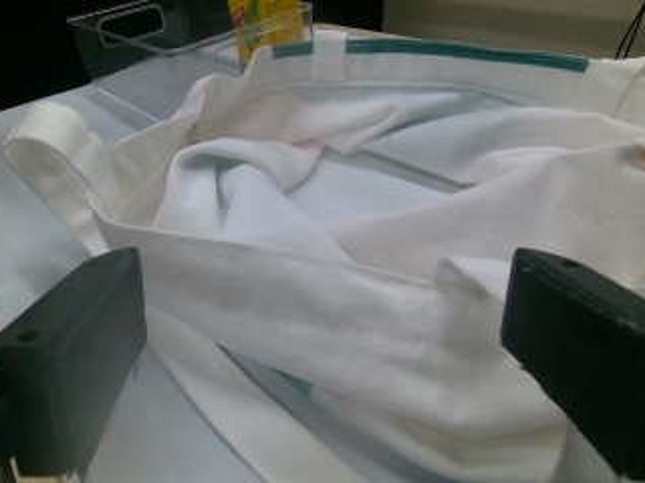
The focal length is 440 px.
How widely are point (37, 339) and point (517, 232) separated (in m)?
0.170

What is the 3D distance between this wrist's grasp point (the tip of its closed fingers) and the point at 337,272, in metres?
0.050

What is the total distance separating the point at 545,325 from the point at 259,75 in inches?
10.45

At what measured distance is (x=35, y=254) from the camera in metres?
0.271

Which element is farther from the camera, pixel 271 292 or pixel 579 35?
pixel 579 35

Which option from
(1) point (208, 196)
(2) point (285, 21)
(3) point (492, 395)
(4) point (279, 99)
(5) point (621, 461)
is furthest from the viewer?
(2) point (285, 21)

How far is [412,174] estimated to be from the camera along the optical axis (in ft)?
0.982

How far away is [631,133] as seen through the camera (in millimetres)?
220

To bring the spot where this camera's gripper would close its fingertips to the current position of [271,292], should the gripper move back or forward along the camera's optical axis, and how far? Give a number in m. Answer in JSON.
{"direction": "forward", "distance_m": 0.052}

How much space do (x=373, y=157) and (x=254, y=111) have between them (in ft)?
0.300

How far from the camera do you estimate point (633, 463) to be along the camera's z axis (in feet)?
0.237

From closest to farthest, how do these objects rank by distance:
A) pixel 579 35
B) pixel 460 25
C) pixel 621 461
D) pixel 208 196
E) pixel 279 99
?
pixel 621 461
pixel 208 196
pixel 279 99
pixel 579 35
pixel 460 25

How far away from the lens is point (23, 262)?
0.265 m

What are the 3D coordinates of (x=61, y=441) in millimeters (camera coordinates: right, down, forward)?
(-39, 30, 62)

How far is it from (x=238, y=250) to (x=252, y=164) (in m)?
0.112

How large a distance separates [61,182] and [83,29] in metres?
0.314

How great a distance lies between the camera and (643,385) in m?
0.070

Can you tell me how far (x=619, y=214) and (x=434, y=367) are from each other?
86 mm

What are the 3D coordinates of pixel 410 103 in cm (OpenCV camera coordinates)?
(5.8, -9.2, 29.9)

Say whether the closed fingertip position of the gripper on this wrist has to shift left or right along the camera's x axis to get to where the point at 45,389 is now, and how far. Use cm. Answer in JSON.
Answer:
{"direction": "left", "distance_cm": 3.8}

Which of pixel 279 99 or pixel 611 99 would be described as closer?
pixel 611 99

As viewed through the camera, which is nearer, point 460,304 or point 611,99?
point 460,304

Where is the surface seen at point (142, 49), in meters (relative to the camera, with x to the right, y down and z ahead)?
(-0.155, -0.165, 0.361)

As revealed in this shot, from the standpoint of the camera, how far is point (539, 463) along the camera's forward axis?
0.150 metres

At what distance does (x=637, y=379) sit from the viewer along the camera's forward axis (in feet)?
0.232

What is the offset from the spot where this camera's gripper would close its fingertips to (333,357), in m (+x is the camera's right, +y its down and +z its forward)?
(0.005, 0.036, 0.048)

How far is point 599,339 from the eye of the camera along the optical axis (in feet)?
0.253
